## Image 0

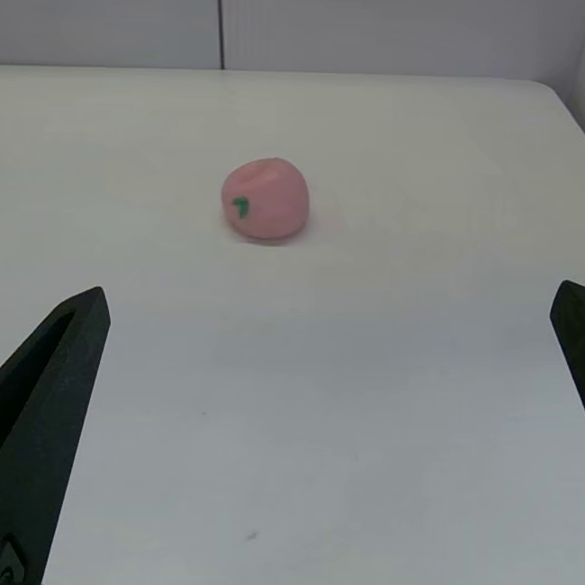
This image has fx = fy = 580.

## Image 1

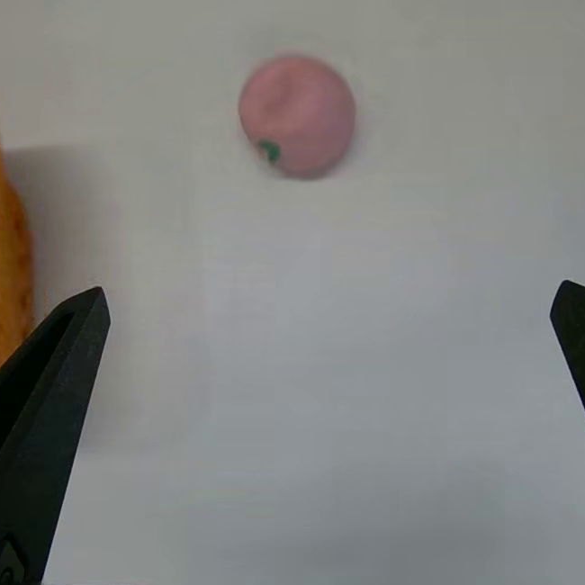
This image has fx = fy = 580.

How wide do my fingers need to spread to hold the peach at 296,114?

2.9 in.

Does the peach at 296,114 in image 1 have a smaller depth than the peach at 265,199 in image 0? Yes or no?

Yes.

